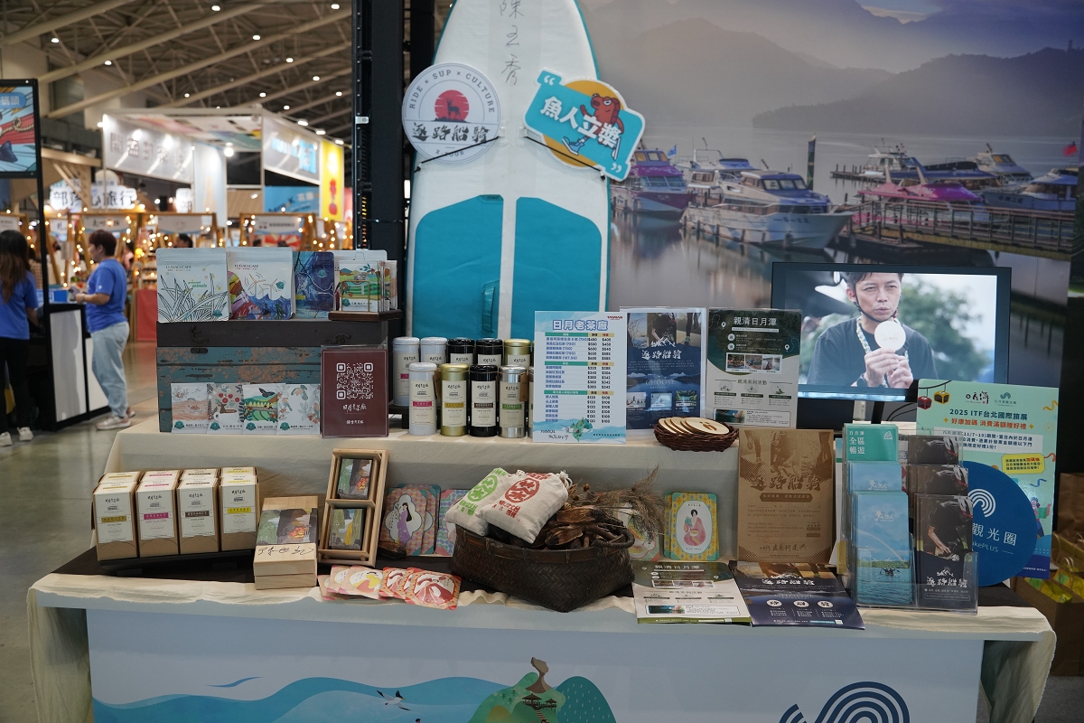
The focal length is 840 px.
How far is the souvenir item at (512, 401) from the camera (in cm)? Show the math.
Edge pixels: (513, 365), (513, 437)
Actual size ≈ 17.1 cm
Apparent size = 437 - 365 = 72 px
Distance from the camera = focal length * actual size / apparent size = 840 * 17.1 / 72 = 199.5 cm
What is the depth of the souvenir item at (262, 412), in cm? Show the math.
Edge pixels: (260, 384), (260, 433)
Actual size ≈ 11.8 cm
Apparent size = 433 - 384 = 49 px
Distance from the camera = focal length * actual size / apparent size = 840 * 11.8 / 49 = 202.3 cm
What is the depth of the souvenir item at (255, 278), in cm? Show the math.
Edge pixels: (259, 247), (259, 319)
Actual size ≈ 17.3 cm
Apparent size = 319 - 247 = 72 px
Distance from the camera = focal length * actual size / apparent size = 840 * 17.3 / 72 = 201.8 cm
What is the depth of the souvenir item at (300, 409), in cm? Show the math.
Edge pixels: (298, 384), (298, 434)
Actual size ≈ 11.9 cm
Apparent size = 434 - 384 = 50 px
Distance from the camera = focal length * actual size / apparent size = 840 * 11.9 / 50 = 199.9 cm
